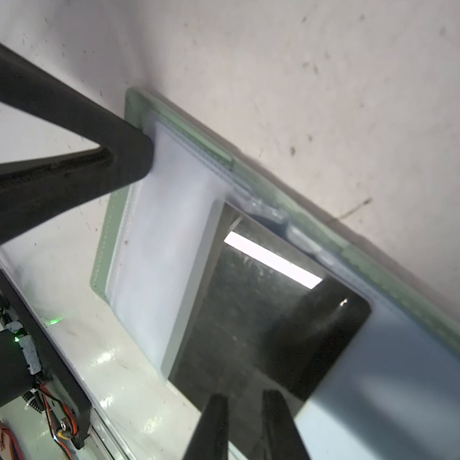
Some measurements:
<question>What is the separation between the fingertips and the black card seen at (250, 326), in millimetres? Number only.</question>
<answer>27</answer>
